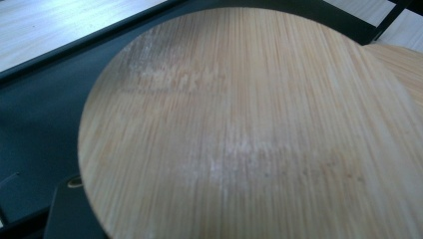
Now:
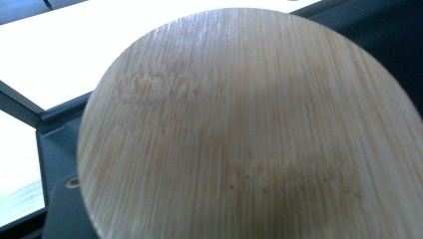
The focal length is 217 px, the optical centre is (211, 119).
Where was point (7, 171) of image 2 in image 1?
out of view
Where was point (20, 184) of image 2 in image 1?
out of view
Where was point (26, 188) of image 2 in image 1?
out of view
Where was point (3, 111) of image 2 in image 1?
out of view
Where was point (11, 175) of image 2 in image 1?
out of view
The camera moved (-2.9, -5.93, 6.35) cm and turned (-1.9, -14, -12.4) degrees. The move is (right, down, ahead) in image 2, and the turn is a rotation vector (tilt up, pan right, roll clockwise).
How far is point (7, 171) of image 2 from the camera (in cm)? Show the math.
Same point in image 1: out of view, so can't triangulate
Depth ≈ 14.0 cm
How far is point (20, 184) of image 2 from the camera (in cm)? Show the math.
Same point in image 1: out of view, so can't triangulate
Depth ≈ 13.6 cm
